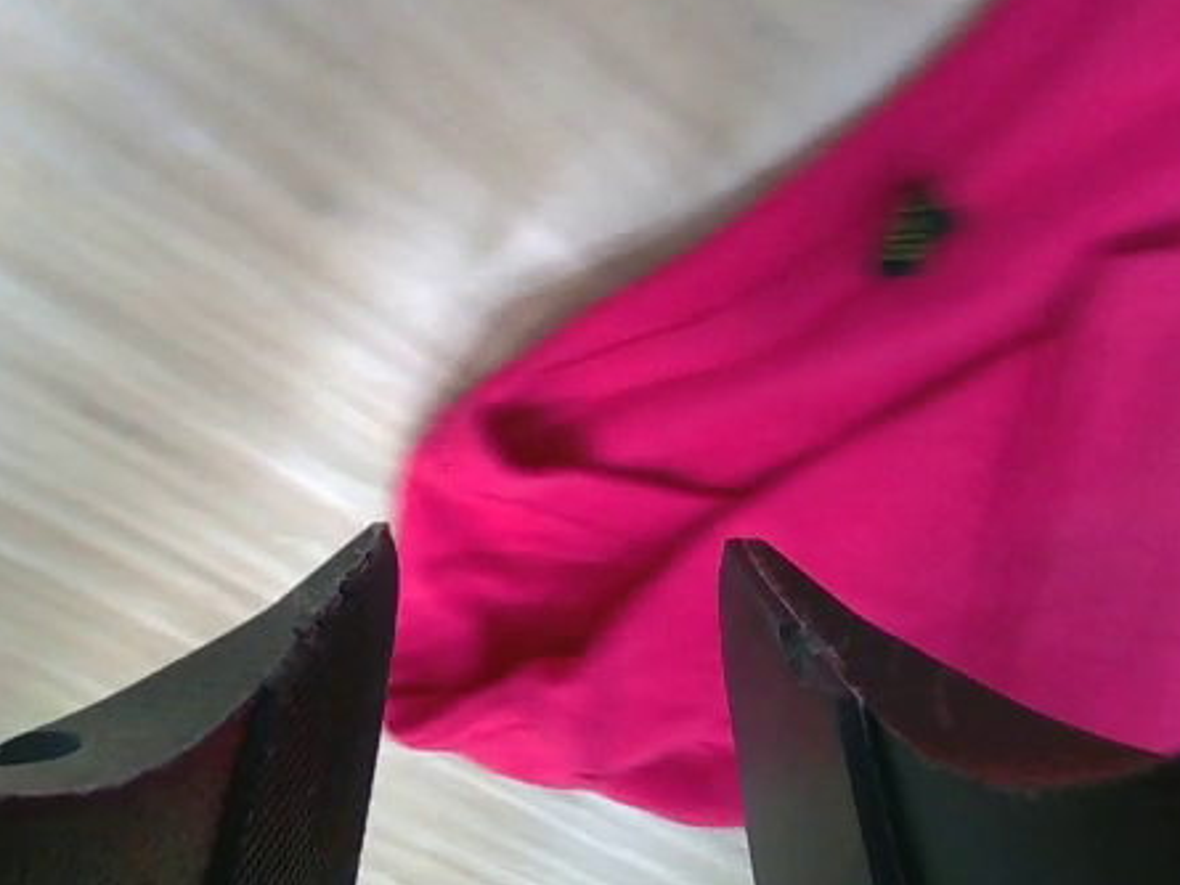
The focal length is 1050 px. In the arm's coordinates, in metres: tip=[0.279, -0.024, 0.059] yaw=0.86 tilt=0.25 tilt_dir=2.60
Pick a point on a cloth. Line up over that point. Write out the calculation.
Cloth: pixel (1101, 449)
Where the gripper would land: (578, 370)
Offset right in the image ≈ 0.098 m
Offset up in the image ≈ -0.013 m
Image right, in the arm's axes = (cos(yaw), sin(yaw)) = (cos(0.86), sin(0.86)) = (0.652, 0.758)
Image up, in the arm's axes = (-sin(yaw), cos(yaw)) = (-0.758, 0.652)
Move = offset right · image right + offset up · image up = 0.098 · (0.652, 0.758) + (-0.013) · (-0.758, 0.652) = (0.074, 0.066) m
New position = tip + move = (0.279, -0.024) + (0.074, 0.066) = (0.353, 0.042) m
Distance to move = √(0.074² + 0.066²) = 0.099 m
Lined up already (within 0.02 m)? 0.099 ≥ 0.02, so no
